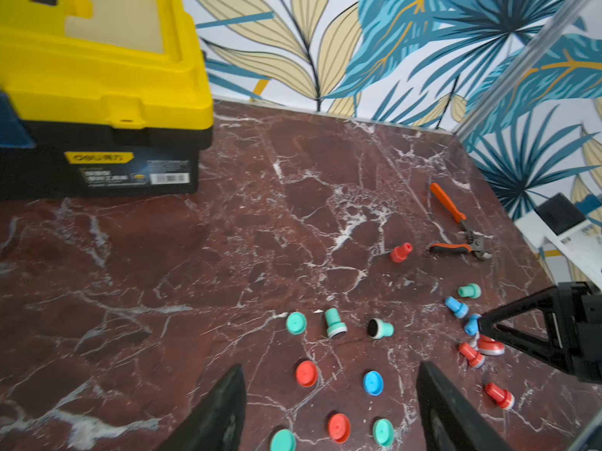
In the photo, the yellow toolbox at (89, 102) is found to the left of the gripper.
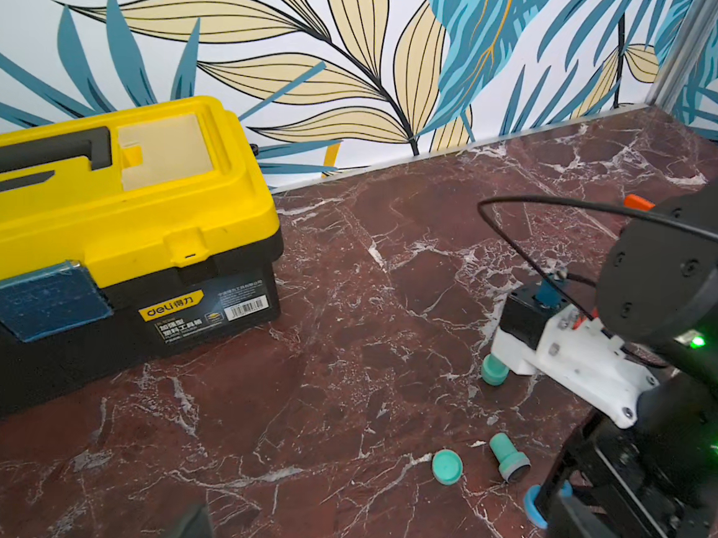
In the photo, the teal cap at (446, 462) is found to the right of the gripper.
